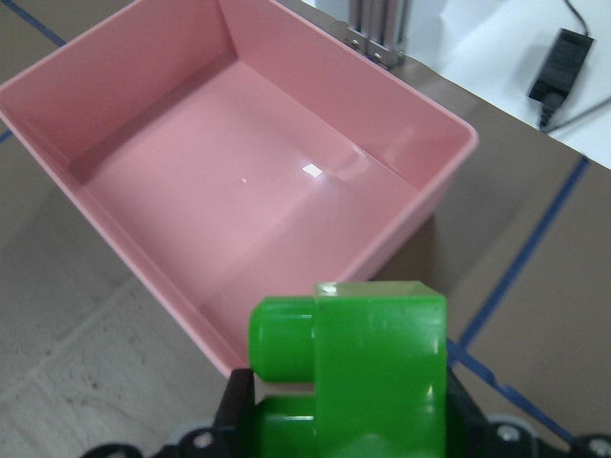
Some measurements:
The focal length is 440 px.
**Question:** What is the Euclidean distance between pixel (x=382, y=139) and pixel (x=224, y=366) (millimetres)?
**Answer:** 237 millimetres or so.

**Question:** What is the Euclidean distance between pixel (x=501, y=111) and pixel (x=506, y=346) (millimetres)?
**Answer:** 230 millimetres or so.

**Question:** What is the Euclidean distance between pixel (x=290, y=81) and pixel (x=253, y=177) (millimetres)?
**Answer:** 108 millimetres or so.

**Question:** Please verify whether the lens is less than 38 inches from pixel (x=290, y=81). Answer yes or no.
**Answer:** yes

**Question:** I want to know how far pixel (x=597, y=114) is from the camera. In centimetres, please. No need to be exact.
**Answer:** It's 51 centimetres away.

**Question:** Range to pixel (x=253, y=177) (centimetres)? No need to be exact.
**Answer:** Close to 42 centimetres.

